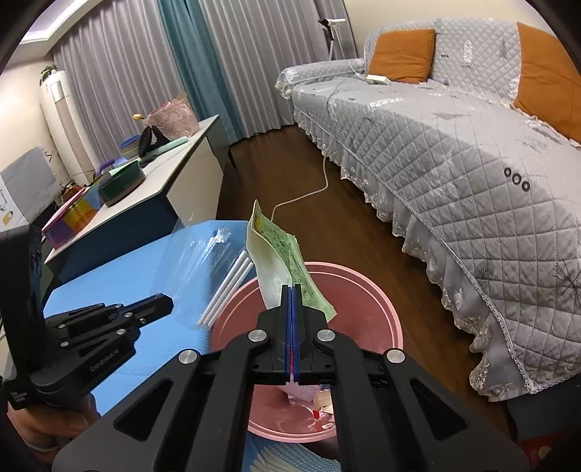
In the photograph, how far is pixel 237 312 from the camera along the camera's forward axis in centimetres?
31.7

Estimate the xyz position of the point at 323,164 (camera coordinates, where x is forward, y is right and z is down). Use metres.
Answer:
(1.194, 0.186, -0.414)

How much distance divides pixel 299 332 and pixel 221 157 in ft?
3.591

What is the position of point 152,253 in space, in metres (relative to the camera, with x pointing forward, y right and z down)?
(0.392, -0.282, 0.032)

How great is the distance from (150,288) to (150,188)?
0.224m

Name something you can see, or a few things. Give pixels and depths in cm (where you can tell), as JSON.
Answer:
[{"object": "bucket", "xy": [363, 291], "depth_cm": 28.7}, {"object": "sleeve", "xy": [217, 276]}]

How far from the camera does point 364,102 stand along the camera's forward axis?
53.5 cm

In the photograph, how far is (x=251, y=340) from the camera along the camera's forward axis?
0.077 m

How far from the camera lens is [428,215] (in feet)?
1.356

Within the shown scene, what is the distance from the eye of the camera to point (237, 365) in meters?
0.063

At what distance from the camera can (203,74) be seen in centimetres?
149.2

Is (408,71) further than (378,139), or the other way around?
(408,71)

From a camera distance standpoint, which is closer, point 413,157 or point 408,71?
point 413,157

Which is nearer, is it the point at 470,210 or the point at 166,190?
the point at 470,210

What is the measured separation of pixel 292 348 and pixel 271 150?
1.673 m

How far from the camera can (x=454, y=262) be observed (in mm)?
356

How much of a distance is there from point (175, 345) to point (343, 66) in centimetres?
186.9

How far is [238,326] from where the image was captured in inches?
12.64
